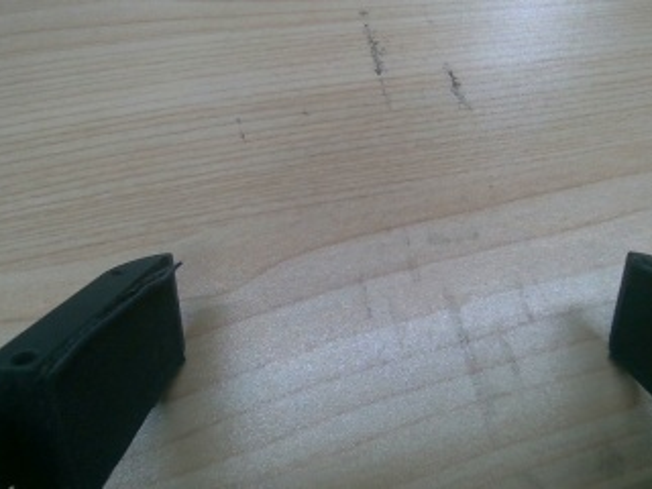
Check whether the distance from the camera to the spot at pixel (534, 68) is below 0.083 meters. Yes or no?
no
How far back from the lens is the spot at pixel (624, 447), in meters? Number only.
0.089
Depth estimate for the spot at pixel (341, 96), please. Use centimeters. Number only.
13.1
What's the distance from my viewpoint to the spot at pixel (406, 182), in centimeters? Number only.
11.8
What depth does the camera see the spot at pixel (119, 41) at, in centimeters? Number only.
14.5
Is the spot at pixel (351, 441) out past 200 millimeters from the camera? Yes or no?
no
